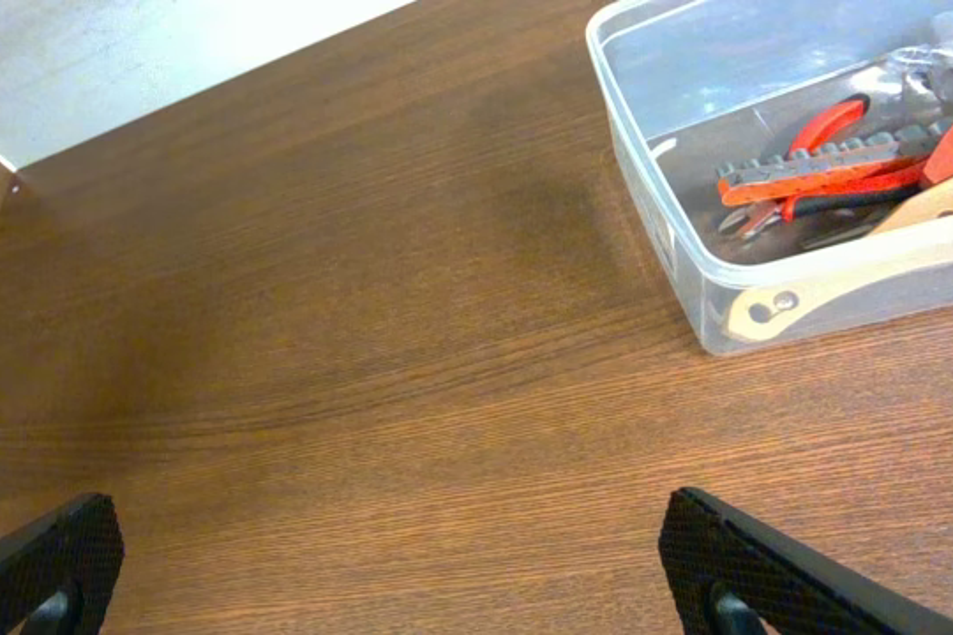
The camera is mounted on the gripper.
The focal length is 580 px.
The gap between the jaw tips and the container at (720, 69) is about 36.2 cm.
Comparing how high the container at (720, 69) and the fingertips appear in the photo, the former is higher.
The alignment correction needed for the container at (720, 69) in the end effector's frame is 19.4 cm right and 5.7 cm up.
